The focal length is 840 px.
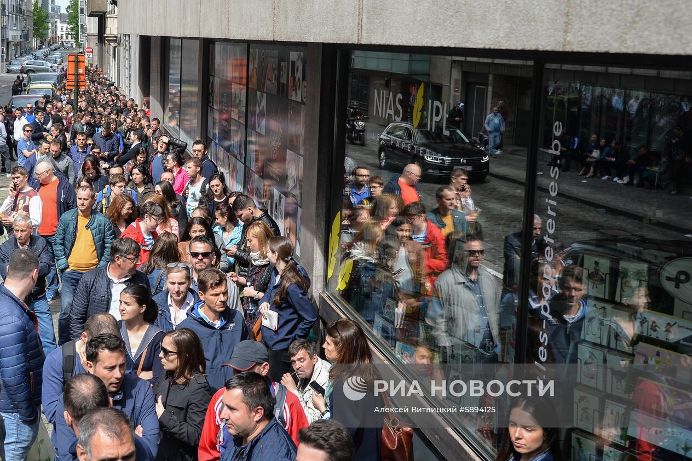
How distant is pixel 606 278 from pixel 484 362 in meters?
1.42

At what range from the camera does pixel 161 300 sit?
6.68 metres

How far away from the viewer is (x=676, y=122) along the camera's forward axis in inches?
144

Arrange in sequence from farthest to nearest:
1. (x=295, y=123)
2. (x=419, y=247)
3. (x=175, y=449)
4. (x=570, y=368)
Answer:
1. (x=295, y=123)
2. (x=419, y=247)
3. (x=175, y=449)
4. (x=570, y=368)

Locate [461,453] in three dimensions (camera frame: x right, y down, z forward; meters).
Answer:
(0.72, 1.39, 5.23)

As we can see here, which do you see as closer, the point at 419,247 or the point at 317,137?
the point at 419,247

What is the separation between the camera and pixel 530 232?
4.69 meters

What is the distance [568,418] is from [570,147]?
1.39 m

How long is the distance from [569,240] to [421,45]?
4.56 feet

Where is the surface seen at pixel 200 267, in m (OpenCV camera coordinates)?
(-1.28, 0.32, 7.33)

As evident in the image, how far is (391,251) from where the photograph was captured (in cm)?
699

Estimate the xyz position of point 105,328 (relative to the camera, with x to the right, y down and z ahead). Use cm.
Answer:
(-152, 62, 527)

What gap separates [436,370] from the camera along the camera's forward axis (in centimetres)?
596

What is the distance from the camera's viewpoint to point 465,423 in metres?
5.44

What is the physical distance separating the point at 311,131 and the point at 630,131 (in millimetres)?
5226

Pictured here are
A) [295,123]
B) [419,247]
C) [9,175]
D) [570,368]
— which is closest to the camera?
[570,368]

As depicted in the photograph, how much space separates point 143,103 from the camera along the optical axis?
31.1m

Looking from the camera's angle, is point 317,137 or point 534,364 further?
point 317,137

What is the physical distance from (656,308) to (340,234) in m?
4.85

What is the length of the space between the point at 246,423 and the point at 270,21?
4704 mm

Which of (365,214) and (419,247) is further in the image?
(365,214)

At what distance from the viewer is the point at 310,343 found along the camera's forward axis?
5435 millimetres

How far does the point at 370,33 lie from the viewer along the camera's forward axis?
217 inches
